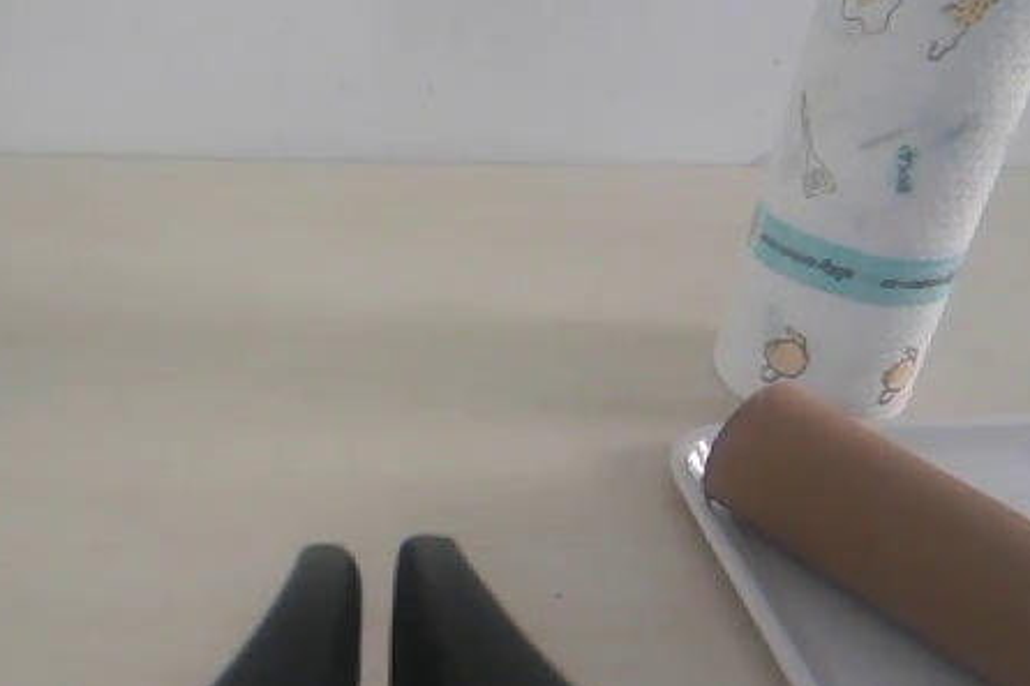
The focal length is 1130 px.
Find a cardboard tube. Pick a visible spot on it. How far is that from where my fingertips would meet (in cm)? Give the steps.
Where the fingertips would meet: pixel (392, 674), depth ≈ 12.0 cm
Cardboard tube: pixel (1019, 606), depth ≈ 32.9 cm
Ahead = object depth - fingertip depth = 32.9 - 12.0 = 20.9 cm
Right of the fingertips ≈ 18.2 cm
Down from the fingertips ≈ 3.5 cm
Straight-line distance = √(ahead² + right² + down²) = √(20.9² + 18.2² + 3.5²) = 27.9 cm
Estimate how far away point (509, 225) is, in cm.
61.5
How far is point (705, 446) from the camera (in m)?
0.433
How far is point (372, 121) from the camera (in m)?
0.667
